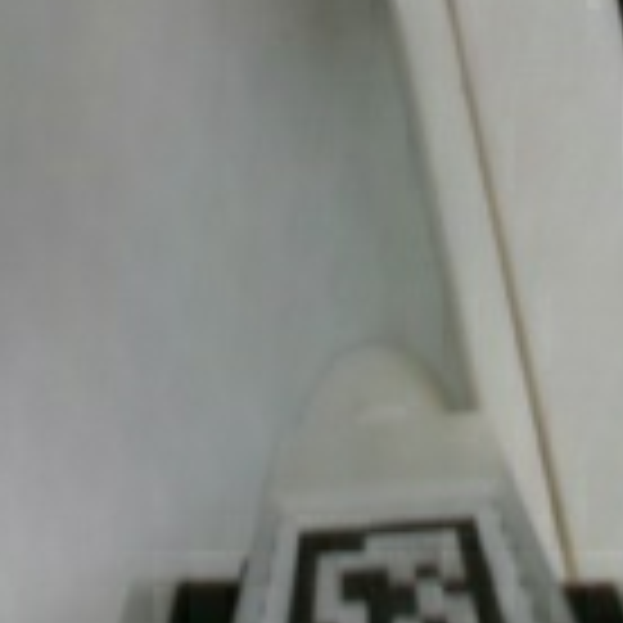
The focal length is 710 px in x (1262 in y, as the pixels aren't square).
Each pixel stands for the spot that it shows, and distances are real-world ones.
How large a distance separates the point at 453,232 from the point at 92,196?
69 millimetres

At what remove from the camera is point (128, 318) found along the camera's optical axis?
134mm

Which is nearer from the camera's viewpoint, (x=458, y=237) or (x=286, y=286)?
(x=458, y=237)

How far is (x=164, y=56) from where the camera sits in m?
0.128

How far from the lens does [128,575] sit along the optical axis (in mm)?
140

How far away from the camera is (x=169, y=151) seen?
0.130 m

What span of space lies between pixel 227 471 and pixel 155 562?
1.7cm

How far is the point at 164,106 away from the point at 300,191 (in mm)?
26

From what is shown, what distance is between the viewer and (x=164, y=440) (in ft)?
0.447

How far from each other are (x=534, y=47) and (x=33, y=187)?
0.295 ft

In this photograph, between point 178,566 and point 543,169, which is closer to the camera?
point 543,169

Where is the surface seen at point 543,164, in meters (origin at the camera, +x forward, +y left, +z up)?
(0.098, -0.032, 0.011)

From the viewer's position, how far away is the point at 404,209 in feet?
0.417

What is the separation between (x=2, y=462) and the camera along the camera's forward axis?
0.458 feet

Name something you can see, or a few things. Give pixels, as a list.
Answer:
- tagged white leg (395, 534)

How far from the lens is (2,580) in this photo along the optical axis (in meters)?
0.142

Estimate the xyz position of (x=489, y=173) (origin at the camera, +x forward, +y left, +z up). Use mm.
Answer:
(99, -25, 11)

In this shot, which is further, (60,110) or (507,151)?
(60,110)
